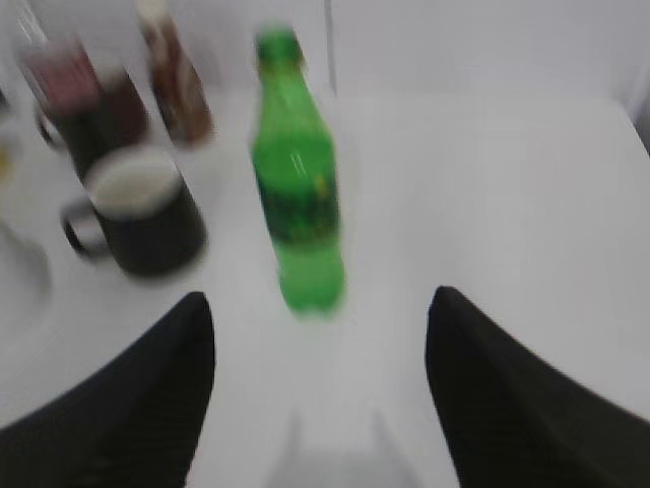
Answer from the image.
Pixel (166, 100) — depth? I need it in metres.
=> 0.570 m
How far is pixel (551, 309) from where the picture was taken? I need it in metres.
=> 0.412 m
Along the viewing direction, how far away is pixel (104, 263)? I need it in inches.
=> 19.5 in
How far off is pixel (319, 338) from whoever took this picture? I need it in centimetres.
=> 41.4 cm
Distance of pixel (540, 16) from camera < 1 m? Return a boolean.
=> true
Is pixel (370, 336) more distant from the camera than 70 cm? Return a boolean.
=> false
